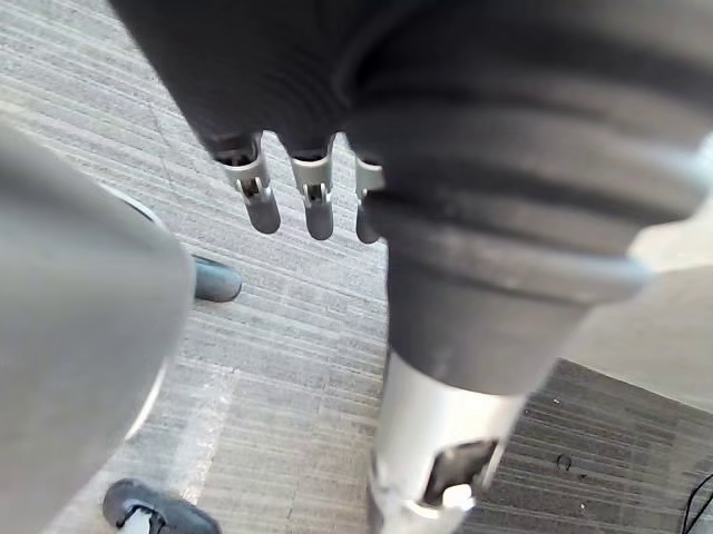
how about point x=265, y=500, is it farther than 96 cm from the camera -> No.
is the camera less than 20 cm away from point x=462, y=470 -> Yes.
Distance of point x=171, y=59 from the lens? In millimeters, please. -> 68 mm.
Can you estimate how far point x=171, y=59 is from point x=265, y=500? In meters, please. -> 0.707 m.
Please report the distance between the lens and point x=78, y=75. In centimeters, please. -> 57.4 cm.
